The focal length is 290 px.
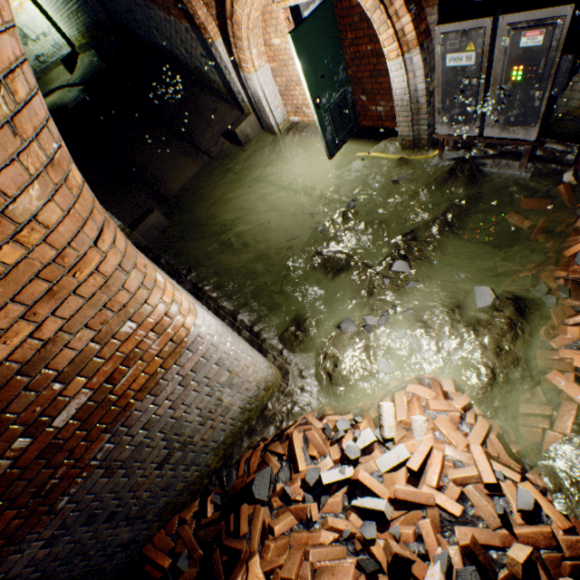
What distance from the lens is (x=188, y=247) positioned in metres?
6.56

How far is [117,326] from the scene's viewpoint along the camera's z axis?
5.58 feet

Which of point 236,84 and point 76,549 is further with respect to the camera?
point 236,84

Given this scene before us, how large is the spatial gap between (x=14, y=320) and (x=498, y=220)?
196 inches

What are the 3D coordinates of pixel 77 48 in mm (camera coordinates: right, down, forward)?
(-8427, -9577, 11500)

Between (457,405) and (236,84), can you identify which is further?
(236,84)

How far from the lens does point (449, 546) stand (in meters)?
2.25

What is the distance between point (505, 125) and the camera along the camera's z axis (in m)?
3.59

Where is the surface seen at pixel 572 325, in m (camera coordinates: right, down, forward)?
(2.77, 0.35, 2.85)

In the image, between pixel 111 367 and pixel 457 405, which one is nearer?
pixel 111 367

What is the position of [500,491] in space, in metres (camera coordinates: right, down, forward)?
(1.69, 1.62, 2.33)

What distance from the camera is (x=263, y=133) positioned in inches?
298

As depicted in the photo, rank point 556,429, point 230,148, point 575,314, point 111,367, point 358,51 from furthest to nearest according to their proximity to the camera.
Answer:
point 230,148
point 358,51
point 575,314
point 556,429
point 111,367

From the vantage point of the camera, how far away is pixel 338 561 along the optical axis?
2.27 m

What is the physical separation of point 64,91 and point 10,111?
604 inches

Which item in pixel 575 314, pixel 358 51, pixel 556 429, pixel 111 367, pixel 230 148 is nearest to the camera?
pixel 111 367

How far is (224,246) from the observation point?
20.3ft

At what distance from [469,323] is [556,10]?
297 centimetres

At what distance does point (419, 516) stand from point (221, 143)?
8593 mm

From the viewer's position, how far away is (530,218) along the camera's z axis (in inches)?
151

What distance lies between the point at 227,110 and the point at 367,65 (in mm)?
4429

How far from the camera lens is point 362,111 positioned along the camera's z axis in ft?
18.4

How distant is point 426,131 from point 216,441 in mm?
5276
